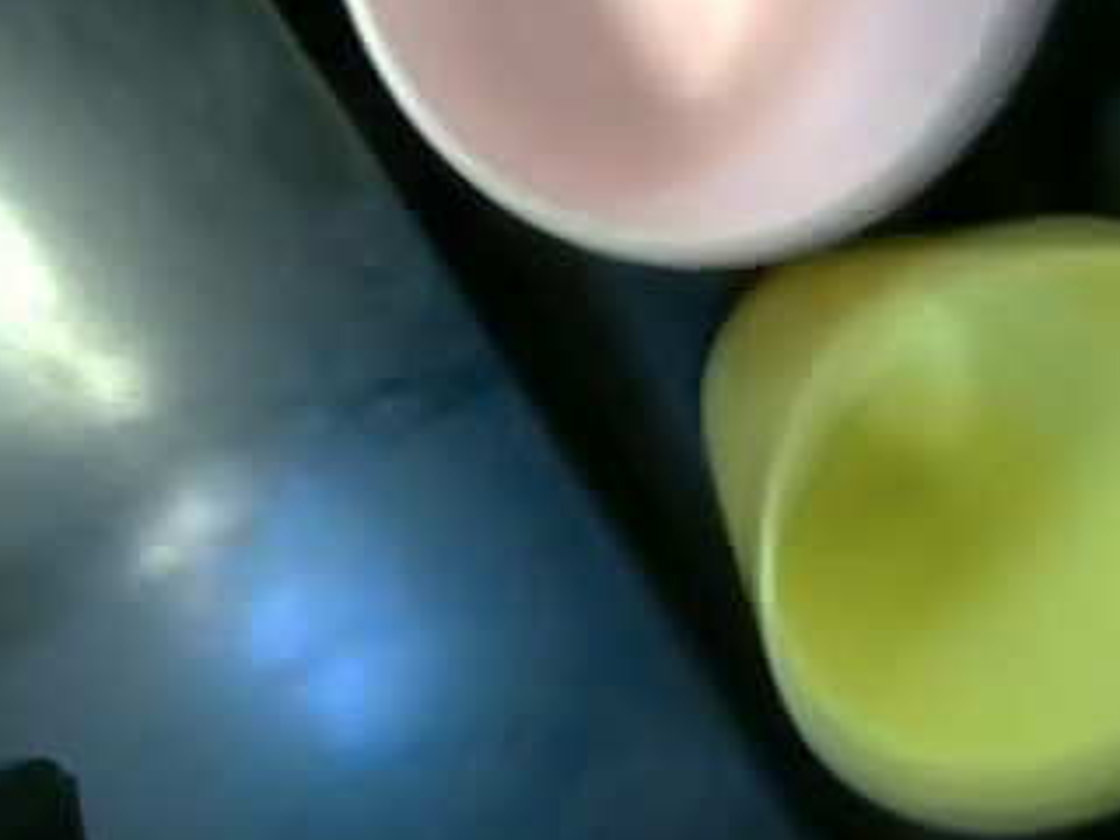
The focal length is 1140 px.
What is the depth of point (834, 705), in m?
0.155
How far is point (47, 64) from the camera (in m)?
0.196
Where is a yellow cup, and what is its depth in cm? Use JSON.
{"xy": [974, 575], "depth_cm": 18.2}
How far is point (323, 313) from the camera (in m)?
0.213
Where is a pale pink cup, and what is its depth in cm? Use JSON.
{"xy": [701, 54], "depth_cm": 20.1}
